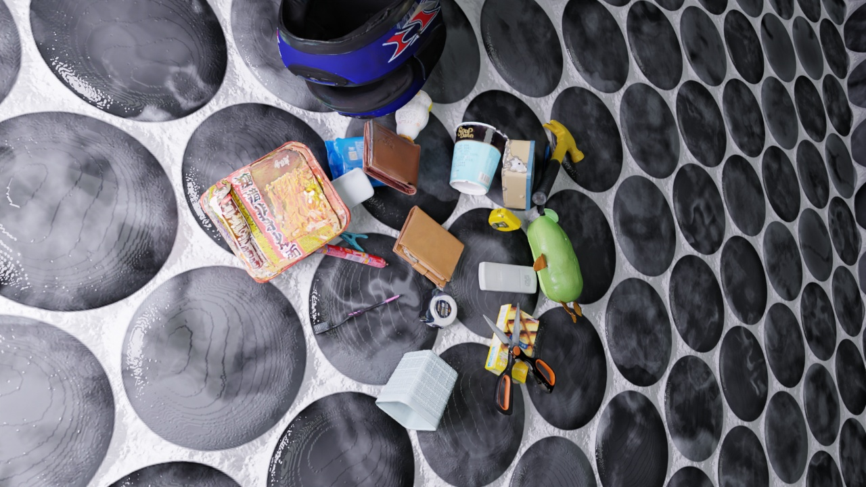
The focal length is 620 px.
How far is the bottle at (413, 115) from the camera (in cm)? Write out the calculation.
Edge pixels: (429, 95), (397, 134)
Physical size ≈ 9.5 cm
Size in the image = √((429 - 397)² + (134 - 95)²) = 50 px
Depth = focal length × physical size / size in the image = 620 × 9.5 / 50 = 117.8 cm
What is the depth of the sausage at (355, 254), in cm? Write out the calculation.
Edge pixels: (320, 248), (386, 264)
Physical size ≈ 11.9 cm
Size in the image = √((386 - 320)² + (264 - 248)²) = 68 px
Depth = focal length × physical size / size in the image = 620 × 11.9 / 68 = 108.5 cm
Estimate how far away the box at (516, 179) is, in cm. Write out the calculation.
Edge pixels: (519, 140), (514, 209)
Physical size ≈ 14.3 cm
Size in the image = √((519 - 514)² + (209 - 140)²) = 69 px
Depth = focal length × physical size / size in the image = 620 × 14.3 / 69 = 128.5 cm
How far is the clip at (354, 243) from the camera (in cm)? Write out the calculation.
Edge pixels: (342, 233), (367, 238)
Physical size ≈ 4.4 cm
Size in the image = √((367 - 342)² + (238 - 233)²) = 25 px
Depth = focal length × physical size / size in the image = 620 × 4.4 / 25 = 109.1 cm
